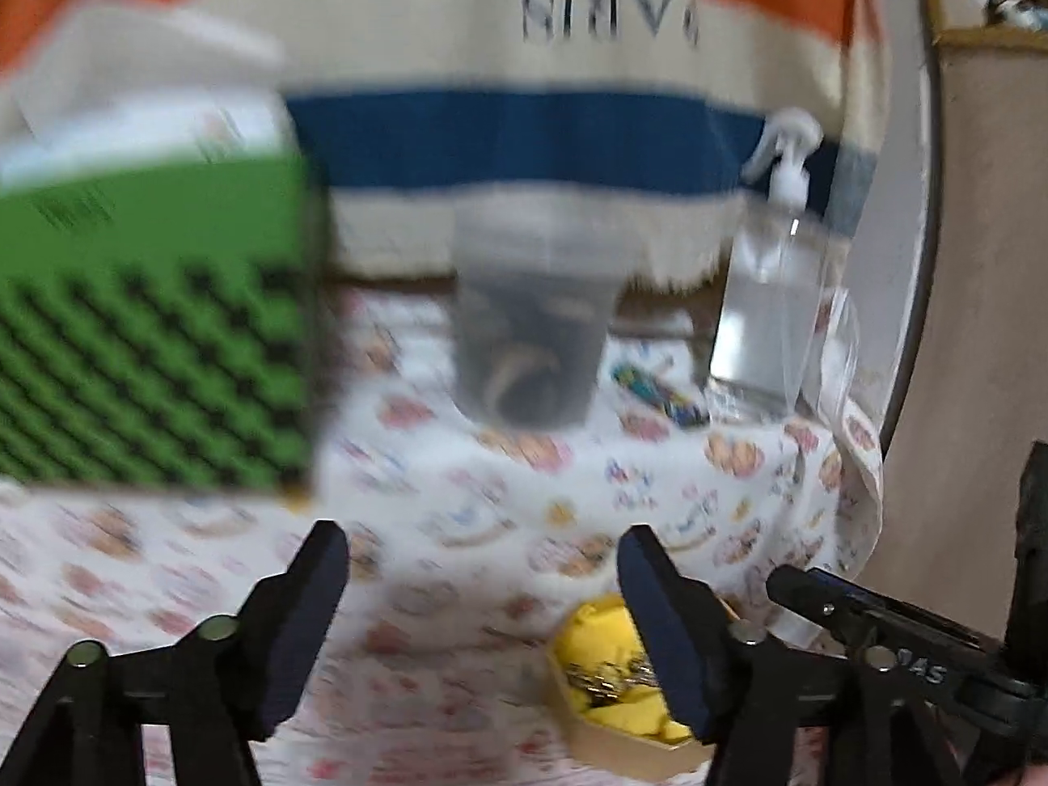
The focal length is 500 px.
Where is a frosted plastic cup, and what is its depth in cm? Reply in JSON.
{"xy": [542, 271], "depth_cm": 20.9}
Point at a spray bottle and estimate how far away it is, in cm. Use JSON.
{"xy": [779, 246], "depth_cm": 27.2}
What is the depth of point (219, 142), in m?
0.150
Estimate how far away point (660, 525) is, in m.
0.262
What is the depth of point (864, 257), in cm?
30.4
